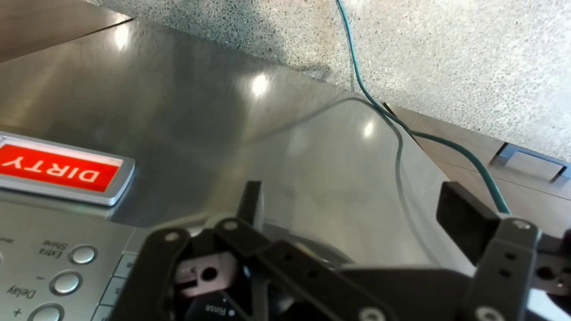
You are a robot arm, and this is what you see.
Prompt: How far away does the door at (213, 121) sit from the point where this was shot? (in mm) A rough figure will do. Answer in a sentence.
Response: The depth of the door at (213, 121) is 389 millimetres.

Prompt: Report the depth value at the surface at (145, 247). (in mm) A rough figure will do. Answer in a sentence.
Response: Measured from the camera, the surface at (145, 247) is 102 millimetres away.

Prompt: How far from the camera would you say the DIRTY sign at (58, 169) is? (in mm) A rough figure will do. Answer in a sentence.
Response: The DIRTY sign at (58, 169) appears at a camera distance of 219 millimetres.

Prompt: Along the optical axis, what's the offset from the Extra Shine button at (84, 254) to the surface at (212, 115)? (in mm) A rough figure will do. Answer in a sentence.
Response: Taking the Extra Shine button at (84, 254) as the reference, the surface at (212, 115) is farther away by 232 millimetres.

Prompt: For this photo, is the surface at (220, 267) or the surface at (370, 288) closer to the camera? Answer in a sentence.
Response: Depth-wise, of the surface at (220, 267) and the surface at (370, 288), the nearer is the surface at (370, 288).

